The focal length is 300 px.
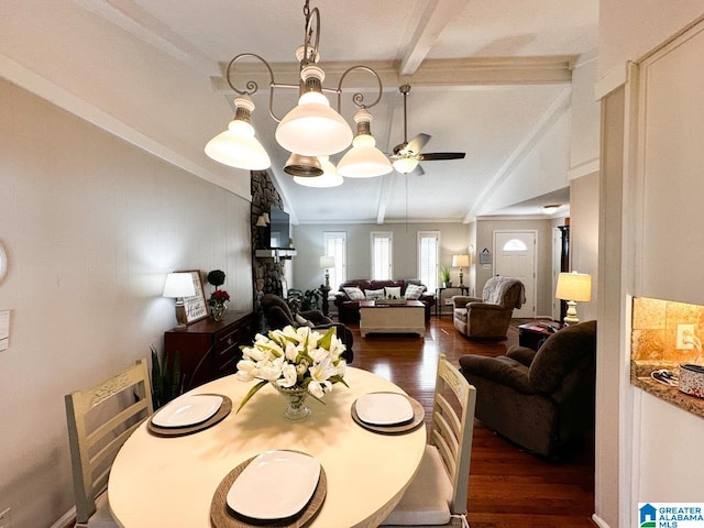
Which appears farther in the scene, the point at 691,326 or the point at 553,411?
the point at 553,411

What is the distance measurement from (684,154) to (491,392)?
75.9 inches

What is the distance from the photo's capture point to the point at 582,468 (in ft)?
6.98

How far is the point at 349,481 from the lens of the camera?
0.92 m

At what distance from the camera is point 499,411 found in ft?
7.87

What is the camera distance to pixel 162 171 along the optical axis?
8.52ft

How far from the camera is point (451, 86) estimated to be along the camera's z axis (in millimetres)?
3162

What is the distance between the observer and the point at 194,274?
3.10 m

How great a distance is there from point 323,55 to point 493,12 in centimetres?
141

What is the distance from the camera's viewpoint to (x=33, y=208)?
155 centimetres

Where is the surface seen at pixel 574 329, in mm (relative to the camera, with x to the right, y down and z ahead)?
(1549, 455, 2111)

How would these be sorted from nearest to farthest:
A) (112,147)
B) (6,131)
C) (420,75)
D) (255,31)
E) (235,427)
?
(235,427) < (6,131) < (112,147) < (255,31) < (420,75)

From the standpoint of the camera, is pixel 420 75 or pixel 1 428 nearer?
pixel 1 428

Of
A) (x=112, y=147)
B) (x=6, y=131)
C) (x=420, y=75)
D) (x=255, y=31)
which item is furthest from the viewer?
(x=420, y=75)

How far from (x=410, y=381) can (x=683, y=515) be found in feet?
7.99

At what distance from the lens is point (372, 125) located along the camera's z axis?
4121mm

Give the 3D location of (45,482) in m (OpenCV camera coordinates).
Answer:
(-1.61, 1.15, 1.59)

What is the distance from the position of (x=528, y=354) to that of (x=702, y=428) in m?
1.50

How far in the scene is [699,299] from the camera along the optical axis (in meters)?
1.20

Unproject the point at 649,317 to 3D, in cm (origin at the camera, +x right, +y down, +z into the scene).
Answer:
(147, 26, 150)

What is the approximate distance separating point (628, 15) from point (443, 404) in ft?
6.82

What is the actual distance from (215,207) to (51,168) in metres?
1.94
